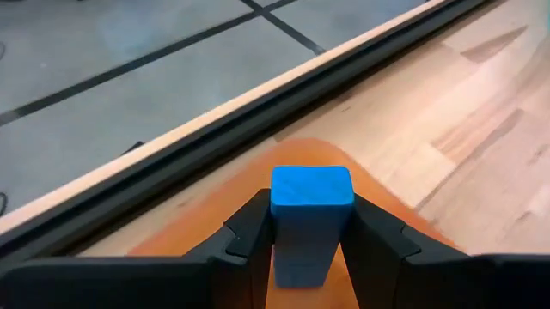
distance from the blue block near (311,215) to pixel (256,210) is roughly 1.7 cm
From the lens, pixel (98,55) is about 160.7 cm away.
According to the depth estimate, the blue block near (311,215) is 8.6 cm from the camera.
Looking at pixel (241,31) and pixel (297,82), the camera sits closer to pixel (297,82).
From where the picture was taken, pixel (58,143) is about 123.8 cm away.
